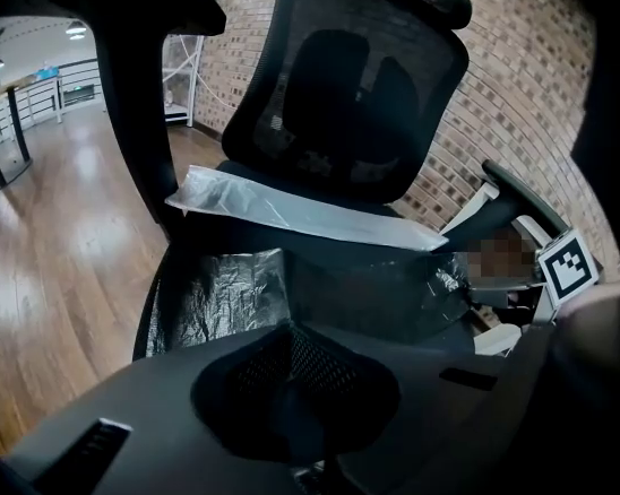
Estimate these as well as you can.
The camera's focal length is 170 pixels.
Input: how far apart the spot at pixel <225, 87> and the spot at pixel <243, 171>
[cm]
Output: 148.6 cm
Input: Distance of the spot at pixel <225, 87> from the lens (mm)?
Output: 977 mm
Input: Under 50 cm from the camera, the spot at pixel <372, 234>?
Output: yes
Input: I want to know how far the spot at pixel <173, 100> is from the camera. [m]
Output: 1.170 m
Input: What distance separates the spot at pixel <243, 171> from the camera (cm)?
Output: 29.6 cm
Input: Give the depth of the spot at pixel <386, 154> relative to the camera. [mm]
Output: 358 mm
